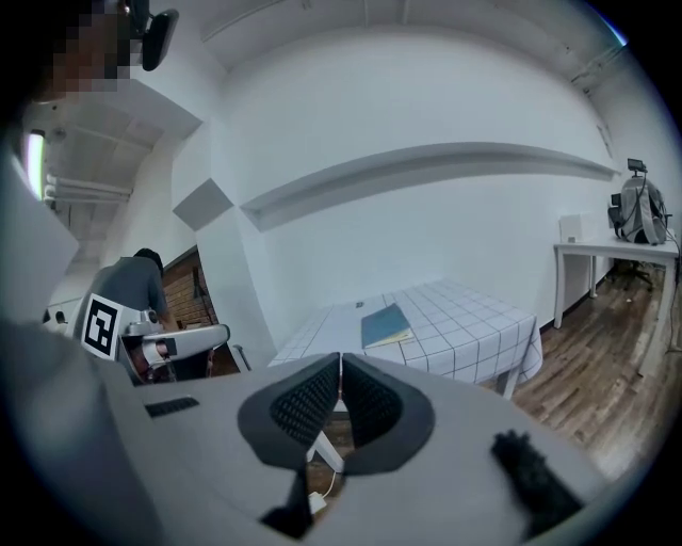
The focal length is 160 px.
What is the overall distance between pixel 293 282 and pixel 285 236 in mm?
282

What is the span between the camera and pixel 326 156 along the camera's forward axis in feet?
2.226

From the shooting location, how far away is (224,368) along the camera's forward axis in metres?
1.019

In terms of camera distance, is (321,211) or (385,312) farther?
(321,211)

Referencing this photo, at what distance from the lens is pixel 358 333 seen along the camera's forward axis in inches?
20.60

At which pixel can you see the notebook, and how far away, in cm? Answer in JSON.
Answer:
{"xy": [385, 324], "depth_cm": 50.7}

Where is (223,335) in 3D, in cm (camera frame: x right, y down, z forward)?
(-14.2, 7.5, 15.6)

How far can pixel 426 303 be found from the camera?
23.53 inches

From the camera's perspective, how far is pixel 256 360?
33.52 inches

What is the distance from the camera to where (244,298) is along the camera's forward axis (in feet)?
2.619

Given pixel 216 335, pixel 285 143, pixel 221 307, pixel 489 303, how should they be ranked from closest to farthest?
pixel 216 335 < pixel 489 303 < pixel 285 143 < pixel 221 307

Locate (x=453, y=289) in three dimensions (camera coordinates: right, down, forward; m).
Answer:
(0.499, 0.079, 0.644)

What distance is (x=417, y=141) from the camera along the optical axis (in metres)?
0.612

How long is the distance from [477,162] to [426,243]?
63.7cm

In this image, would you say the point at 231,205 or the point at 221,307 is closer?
the point at 231,205

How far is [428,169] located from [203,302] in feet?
5.624

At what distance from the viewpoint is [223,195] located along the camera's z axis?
0.682 metres

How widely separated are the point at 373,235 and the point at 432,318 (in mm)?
530
